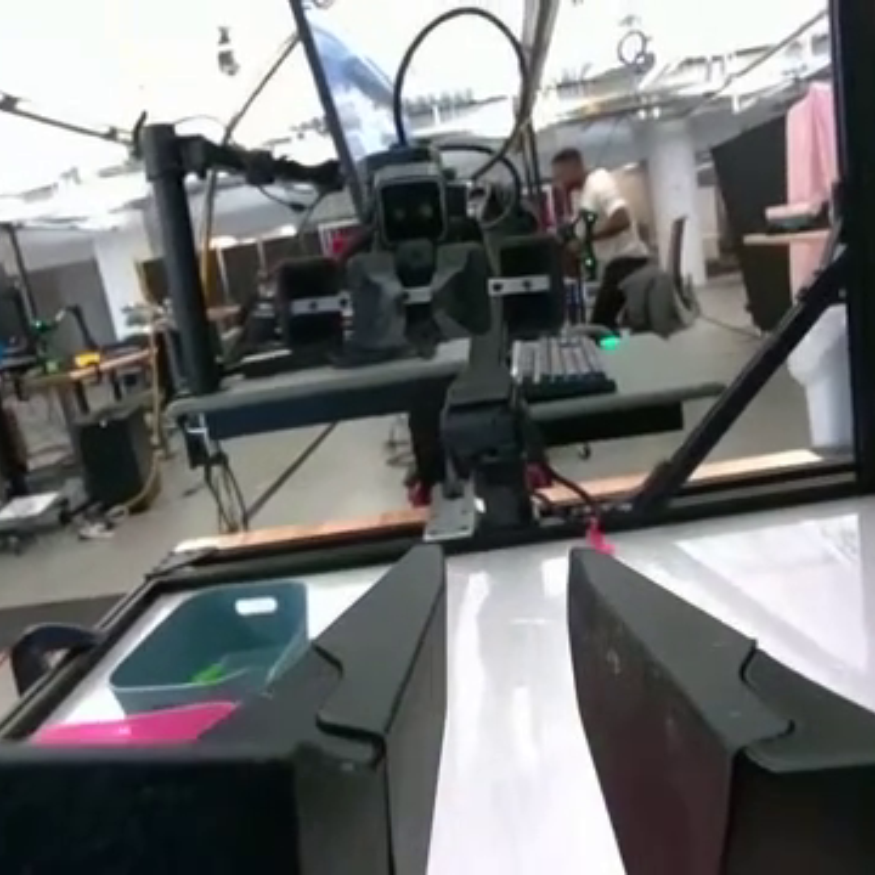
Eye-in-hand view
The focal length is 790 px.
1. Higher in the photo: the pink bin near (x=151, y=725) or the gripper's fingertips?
the gripper's fingertips
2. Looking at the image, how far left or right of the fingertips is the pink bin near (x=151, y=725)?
6.6 inches to the left
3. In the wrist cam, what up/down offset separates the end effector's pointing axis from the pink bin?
9.4 inches down
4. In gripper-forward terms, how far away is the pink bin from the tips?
10.1 inches
